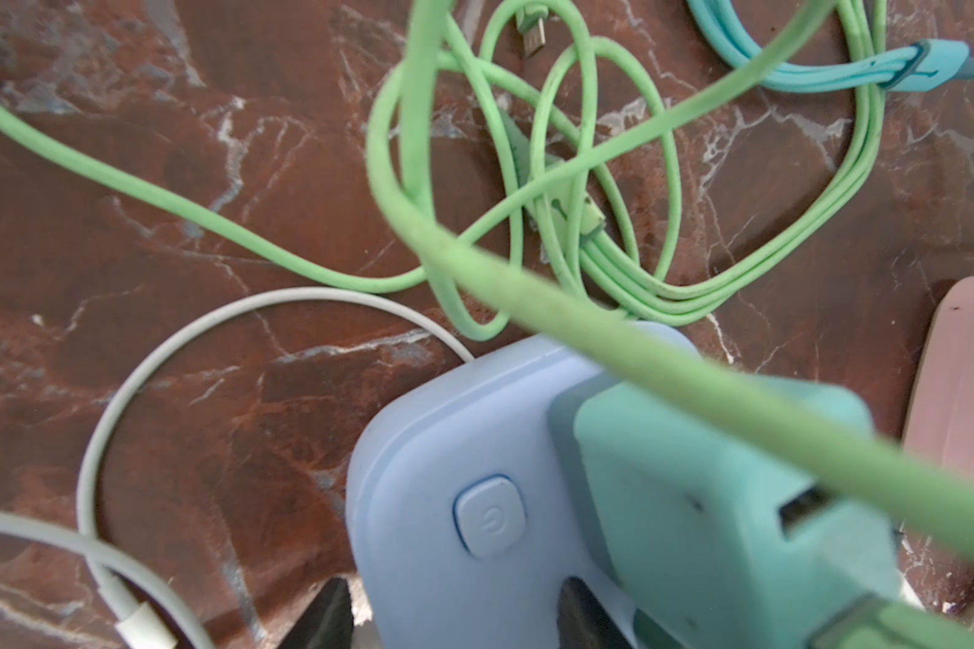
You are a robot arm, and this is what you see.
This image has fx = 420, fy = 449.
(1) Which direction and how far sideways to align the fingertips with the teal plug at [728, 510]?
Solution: Right by 3.5 cm
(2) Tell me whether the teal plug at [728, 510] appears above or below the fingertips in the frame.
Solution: Above
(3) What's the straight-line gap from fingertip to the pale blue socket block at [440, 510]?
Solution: 2.5 cm
